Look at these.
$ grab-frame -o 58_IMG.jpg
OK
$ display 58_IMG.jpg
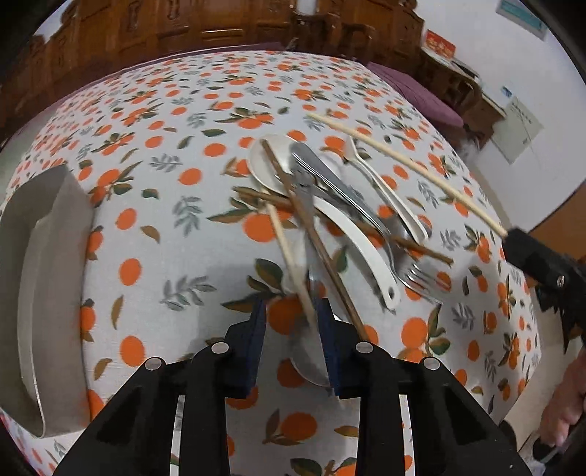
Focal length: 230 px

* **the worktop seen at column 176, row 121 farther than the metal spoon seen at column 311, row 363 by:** 8.9 centimetres
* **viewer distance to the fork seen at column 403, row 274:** 16.6 centimetres
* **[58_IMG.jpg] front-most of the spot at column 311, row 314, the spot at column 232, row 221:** the spot at column 311, row 314
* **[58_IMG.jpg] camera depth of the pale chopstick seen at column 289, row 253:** 15.9 centimetres
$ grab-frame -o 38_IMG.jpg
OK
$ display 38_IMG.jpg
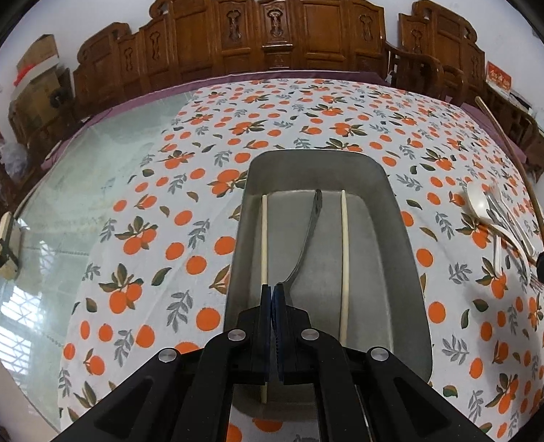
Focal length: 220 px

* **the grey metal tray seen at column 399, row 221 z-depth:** 15.4 centimetres
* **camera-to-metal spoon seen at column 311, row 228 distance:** 20.8 centimetres
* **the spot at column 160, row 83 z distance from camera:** 103.3 centimetres
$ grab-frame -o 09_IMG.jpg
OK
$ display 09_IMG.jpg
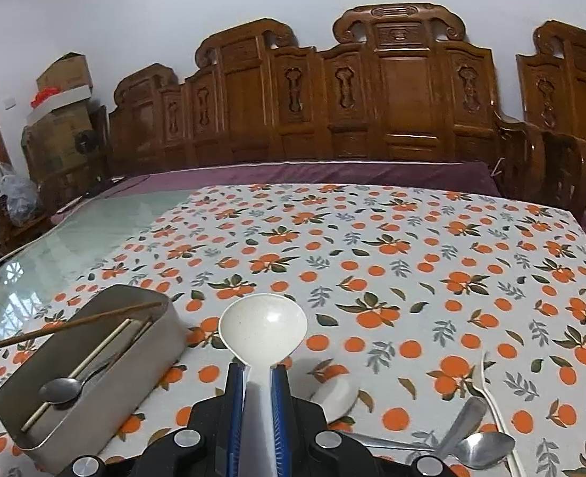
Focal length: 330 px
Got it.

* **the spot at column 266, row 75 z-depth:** 133.0 centimetres
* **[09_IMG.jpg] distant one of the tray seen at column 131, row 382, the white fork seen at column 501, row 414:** the tray
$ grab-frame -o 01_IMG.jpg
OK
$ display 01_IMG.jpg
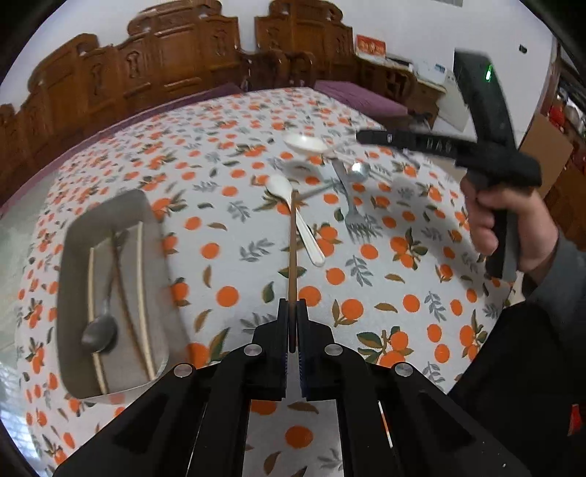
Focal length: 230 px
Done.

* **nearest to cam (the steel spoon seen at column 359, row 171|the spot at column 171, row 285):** the spot at column 171, row 285
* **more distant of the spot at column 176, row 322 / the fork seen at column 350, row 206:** the fork seen at column 350, row 206
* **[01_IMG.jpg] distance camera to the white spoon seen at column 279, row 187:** 27.6 centimetres
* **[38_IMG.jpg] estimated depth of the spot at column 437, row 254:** 18.1 centimetres
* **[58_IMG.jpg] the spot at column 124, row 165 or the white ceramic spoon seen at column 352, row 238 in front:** the white ceramic spoon seen at column 352, row 238
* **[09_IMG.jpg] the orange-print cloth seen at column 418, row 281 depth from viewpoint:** 35.5 centimetres
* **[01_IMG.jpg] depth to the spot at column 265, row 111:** 46.7 centimetres
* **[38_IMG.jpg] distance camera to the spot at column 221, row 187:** 25.7 centimetres
